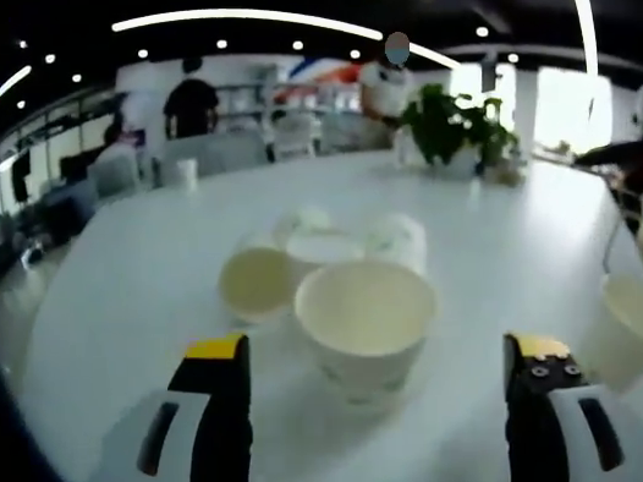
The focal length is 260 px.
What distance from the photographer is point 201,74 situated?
12.192 feet

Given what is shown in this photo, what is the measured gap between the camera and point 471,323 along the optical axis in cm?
20.4

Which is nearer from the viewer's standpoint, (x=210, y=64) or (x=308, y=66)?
(x=210, y=64)

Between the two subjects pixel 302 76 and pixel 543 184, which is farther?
pixel 302 76

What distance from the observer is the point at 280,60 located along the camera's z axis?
434.2 cm

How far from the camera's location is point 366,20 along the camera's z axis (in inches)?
128.09

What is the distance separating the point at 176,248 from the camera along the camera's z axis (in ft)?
1.264

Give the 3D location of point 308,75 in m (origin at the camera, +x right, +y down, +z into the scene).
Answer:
(-0.412, -3.468, 4.728)

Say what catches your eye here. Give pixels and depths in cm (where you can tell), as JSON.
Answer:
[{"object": "lone cup", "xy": [631, 328]}, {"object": "plant", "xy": [448, 129], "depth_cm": 62.1}, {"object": "white table", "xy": [136, 294]}]

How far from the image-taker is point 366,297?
14.5cm

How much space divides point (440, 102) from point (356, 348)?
2.397 feet

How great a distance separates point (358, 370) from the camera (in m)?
0.105

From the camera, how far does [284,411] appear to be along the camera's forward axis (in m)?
0.151

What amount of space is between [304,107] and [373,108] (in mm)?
3994

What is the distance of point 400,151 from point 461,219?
0.489 meters

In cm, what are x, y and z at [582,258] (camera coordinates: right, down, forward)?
(40.6, 3.7, 25.5)

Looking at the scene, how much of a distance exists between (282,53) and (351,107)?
191.2 centimetres

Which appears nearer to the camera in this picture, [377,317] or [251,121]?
[377,317]
